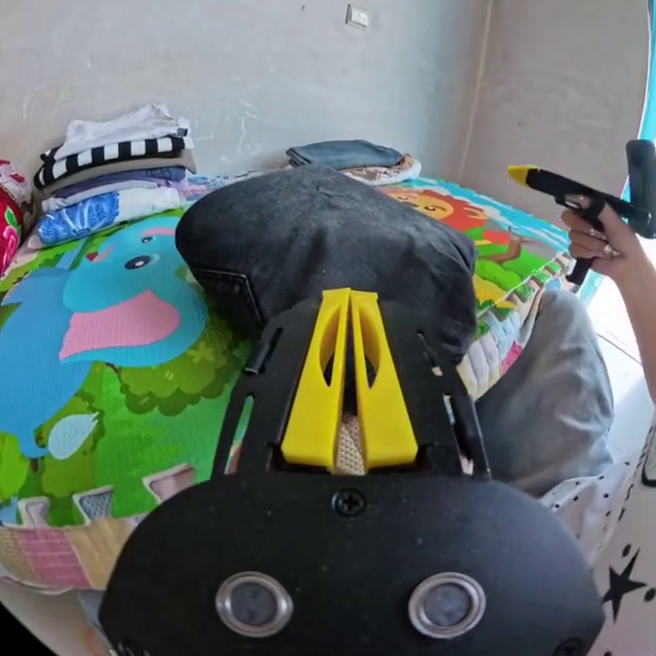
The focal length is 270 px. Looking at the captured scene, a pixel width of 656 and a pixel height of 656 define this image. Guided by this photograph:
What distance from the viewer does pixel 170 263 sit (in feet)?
1.369

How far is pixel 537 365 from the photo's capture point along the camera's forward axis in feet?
1.253

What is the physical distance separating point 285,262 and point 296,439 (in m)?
0.223

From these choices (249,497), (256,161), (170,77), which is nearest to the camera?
(249,497)

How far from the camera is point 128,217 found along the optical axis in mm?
546

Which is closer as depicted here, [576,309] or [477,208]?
[576,309]

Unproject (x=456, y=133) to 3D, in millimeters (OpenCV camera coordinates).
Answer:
(851, -1288, 1380)

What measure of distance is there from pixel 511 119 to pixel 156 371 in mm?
2093

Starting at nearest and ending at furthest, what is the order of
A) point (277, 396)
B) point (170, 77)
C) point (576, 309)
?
1. point (277, 396)
2. point (576, 309)
3. point (170, 77)

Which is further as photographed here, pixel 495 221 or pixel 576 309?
pixel 495 221

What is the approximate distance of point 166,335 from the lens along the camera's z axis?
29.4cm

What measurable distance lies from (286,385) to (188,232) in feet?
0.984

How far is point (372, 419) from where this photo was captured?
0.235 ft

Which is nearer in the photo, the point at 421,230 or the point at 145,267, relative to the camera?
the point at 421,230

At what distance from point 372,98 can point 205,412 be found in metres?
1.404

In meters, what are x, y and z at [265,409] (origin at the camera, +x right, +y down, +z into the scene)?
(-0.018, 0.023, 0.076)

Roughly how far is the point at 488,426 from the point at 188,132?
3.183ft

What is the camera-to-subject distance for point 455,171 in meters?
1.607

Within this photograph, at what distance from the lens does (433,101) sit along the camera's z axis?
112.9cm

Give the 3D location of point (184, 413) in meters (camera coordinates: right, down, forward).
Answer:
(-0.133, 0.081, 0.230)

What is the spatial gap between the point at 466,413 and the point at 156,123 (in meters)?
0.935

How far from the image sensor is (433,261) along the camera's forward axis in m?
0.268

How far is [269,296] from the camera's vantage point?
0.255 metres
